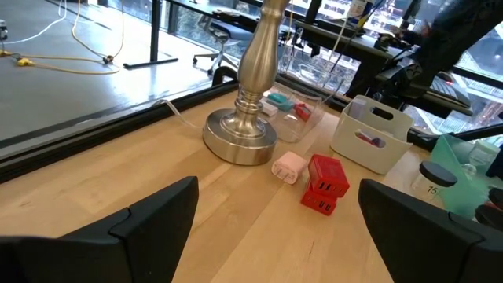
the red block at (331, 185) depth along approach from the jaw tips - 207 millimetres
tool tip to the pink charger at (288, 166) - 289 millimetres
sideways alignment to the red block at (331, 185) - right by 93 millimetres
